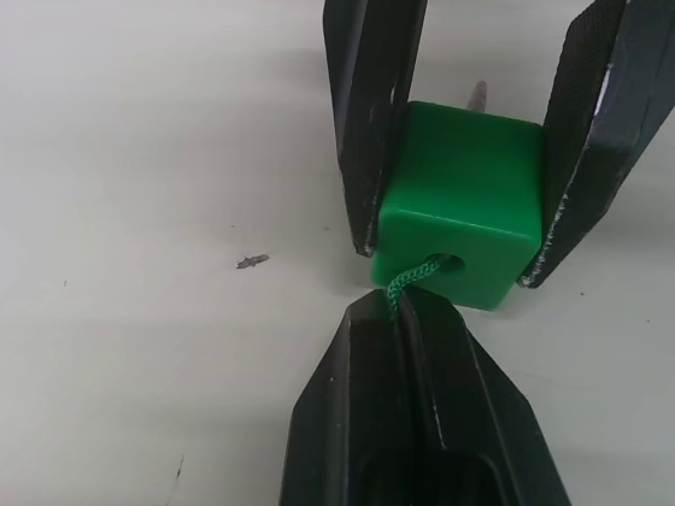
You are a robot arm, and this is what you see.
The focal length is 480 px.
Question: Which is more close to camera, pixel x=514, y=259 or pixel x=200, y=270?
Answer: pixel x=514, y=259

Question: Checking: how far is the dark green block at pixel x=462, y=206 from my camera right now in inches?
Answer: 3.0

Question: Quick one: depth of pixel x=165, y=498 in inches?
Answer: 3.3

